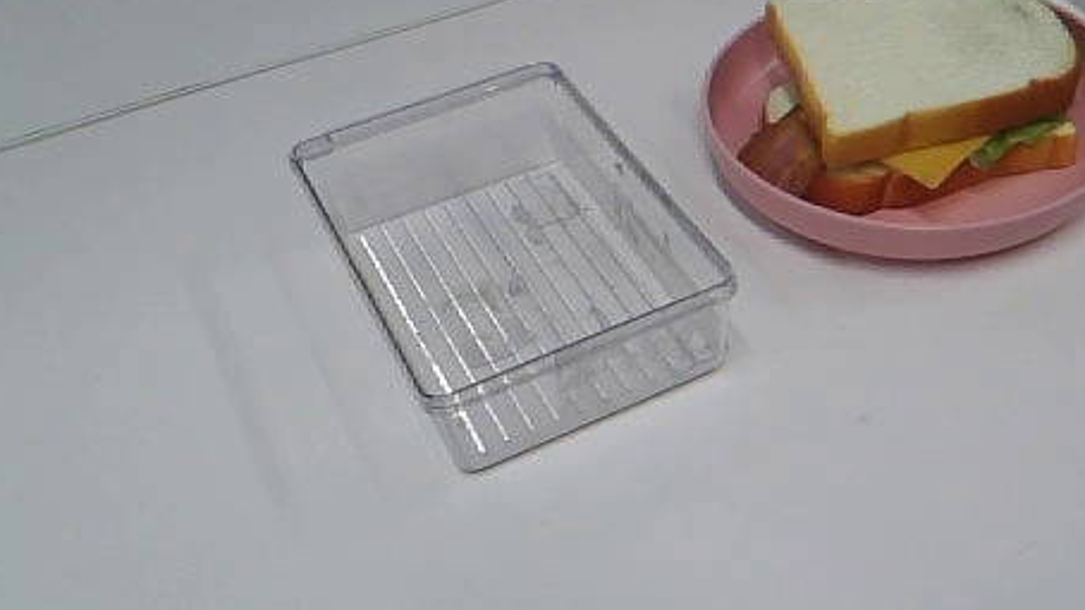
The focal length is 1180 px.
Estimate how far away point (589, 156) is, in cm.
55.9
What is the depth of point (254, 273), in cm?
55.7
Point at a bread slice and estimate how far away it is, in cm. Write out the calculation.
Pixel: (911, 61)
Opposite edges: (798, 85), (1064, 25)
Size in pixels = √((1064 − 798)² + (85 − 25)²) = 273 px
Physical size ≈ 13.2 cm
Depth = focal length × physical size / size in pixels = 1180 × 13.2 / 273 = 57.1 cm
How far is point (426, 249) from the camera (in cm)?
56.2
